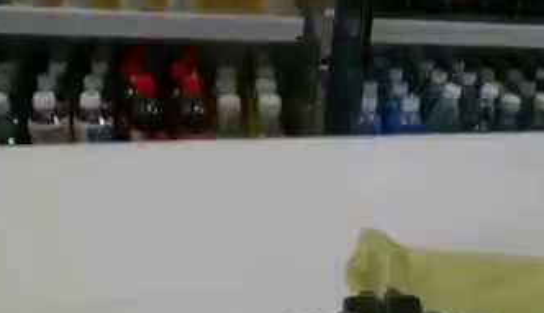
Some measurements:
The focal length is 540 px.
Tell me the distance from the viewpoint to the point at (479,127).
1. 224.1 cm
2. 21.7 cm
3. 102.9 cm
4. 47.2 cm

3.

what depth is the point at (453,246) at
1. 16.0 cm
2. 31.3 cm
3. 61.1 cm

2.

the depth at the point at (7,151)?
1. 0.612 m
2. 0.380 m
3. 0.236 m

2.

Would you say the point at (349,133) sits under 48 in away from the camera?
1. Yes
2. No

1.

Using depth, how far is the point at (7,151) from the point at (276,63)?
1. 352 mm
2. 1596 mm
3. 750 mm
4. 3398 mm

3.

